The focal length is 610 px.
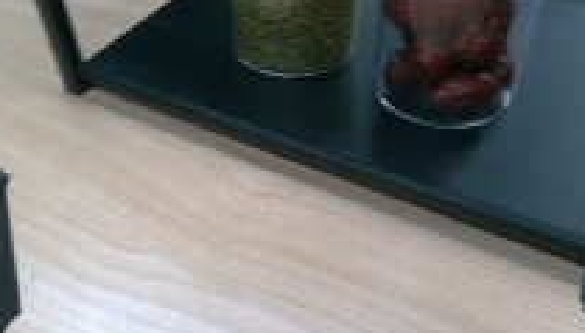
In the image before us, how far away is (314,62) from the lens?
11.64 inches

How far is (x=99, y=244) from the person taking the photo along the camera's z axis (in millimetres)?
234

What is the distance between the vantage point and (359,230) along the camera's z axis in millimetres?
239

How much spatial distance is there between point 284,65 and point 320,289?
12.2 centimetres

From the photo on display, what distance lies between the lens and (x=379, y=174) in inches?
9.56

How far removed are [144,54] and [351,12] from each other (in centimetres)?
11.0

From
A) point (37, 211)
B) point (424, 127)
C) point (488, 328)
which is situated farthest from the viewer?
point (424, 127)

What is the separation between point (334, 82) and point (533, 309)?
136mm

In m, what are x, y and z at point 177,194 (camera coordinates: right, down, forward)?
(-0.049, 0.012, 0.254)

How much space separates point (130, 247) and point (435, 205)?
11.8 centimetres

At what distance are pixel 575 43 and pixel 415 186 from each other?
0.141m

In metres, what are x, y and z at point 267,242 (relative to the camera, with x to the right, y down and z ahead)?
(-0.010, 0.029, 0.235)

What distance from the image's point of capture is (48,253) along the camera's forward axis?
0.231 metres

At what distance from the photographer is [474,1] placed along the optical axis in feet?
0.771

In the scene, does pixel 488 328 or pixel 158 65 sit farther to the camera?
pixel 158 65

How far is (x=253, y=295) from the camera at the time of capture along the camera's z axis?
217 millimetres

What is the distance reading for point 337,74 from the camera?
30.1 centimetres

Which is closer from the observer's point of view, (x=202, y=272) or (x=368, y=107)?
(x=202, y=272)

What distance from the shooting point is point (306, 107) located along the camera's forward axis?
28.2cm

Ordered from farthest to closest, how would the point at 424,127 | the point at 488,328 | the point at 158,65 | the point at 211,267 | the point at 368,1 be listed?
the point at 368,1 → the point at 158,65 → the point at 424,127 → the point at 211,267 → the point at 488,328

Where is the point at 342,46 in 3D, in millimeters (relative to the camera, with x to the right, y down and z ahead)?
(24, -59, 301)

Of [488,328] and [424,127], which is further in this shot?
[424,127]

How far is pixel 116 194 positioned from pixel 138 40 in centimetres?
10.8
